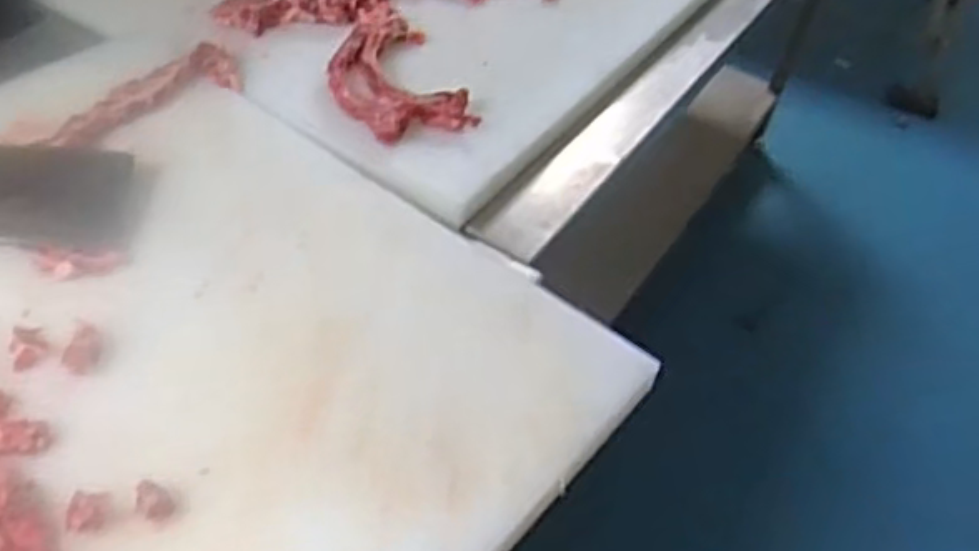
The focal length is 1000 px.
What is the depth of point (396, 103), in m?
1.302
